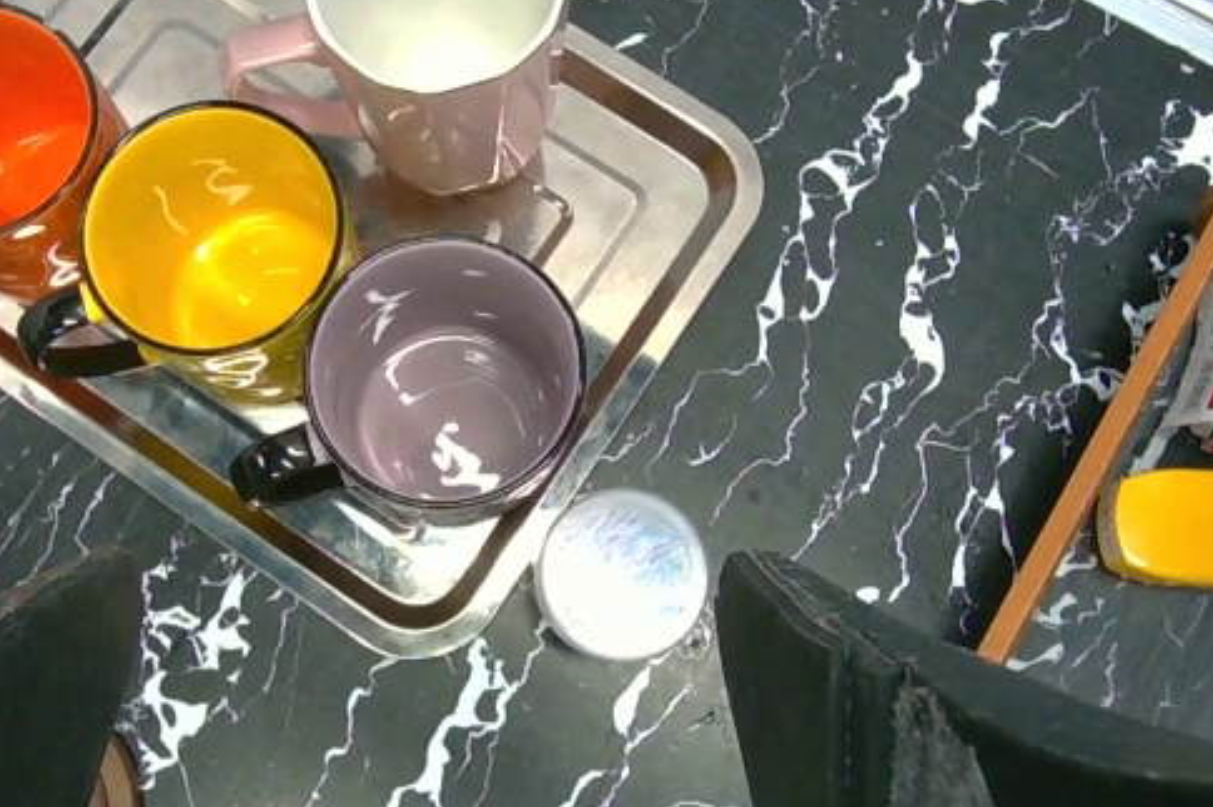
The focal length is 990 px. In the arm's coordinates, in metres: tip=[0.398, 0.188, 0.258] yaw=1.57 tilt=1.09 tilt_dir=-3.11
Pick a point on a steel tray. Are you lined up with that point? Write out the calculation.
Steel tray: pixel (637, 201)
Going straight down, the gripper lands at: (472, 628)
Error right in the picture ≈ 0.069 m
Error up in the picture ≈ 0.175 m
Picture right, in the arm's axes = (cos(yaw), sin(yaw)) = (cos(1.57), sin(1.57)) = (0.001, 1.000)
Picture up, in the arm's axes = (-sin(yaw), cos(yaw)) = (-1.000, 0.001)
Move = error right * picture right + error up * picture up = 0.069 * (0.001, 1.000) + 0.175 * (-1.000, 0.001) = (-0.175, 0.069) m
New position = tip + move = (0.398, 0.188) + (-0.175, 0.069) = (0.223, 0.257) m
Distance to move = sqrt((-0.175)^2 + 0.069^2) = 0.188 m
Lined up (within 0.02 m)? 0.188 >= 0.02, so no
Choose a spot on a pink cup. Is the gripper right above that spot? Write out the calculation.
Pink cup: pixel (437, 38)
Going straight down, the gripper lands at: (472, 628)
Error right in the picture ≈ -0.010 m
Error up in the picture ≈ 0.200 m
Picture right, in the arm's axes = (cos(yaw), sin(yaw)) = (cos(1.57), sin(1.57)) = (0.001, 1.000)
Picture up, in the arm's axes = (-sin(yaw), cos(yaw)) = (-1.000, 0.001)
Move = error right * picture right + error up * picture up = -0.010 * (0.001, 1.000) + 0.200 * (-1.000, 0.001) = (-0.200, -0.010) m
New position = tip + move = (0.398, 0.188) + (-0.200, -0.010) = (0.198, 0.178) m
Distance to move = sqrt((-0.200)^2 + (-0.010)^2) = 0.200 m
Lined up (within 0.02 m)? 0.200 >= 0.02, so no
